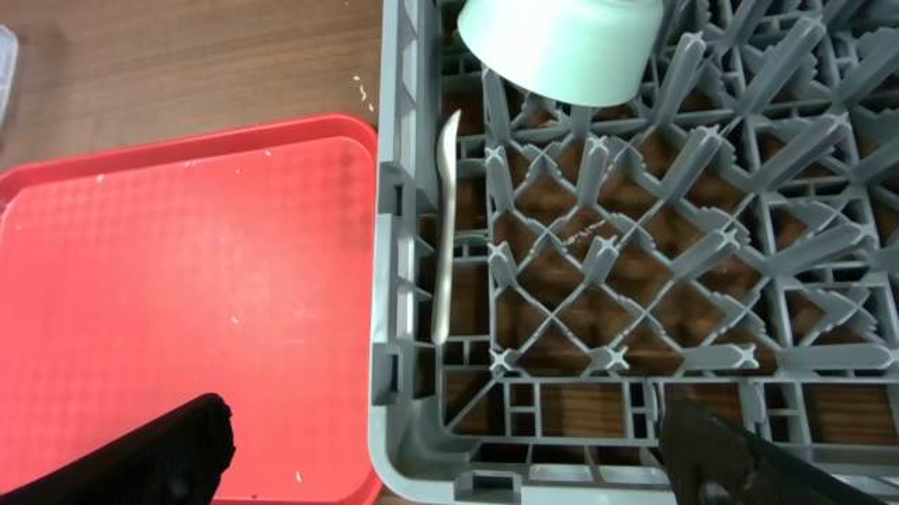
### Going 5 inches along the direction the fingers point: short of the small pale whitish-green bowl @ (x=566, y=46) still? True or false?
true

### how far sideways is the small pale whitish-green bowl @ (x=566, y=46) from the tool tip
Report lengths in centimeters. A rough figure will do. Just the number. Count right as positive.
6

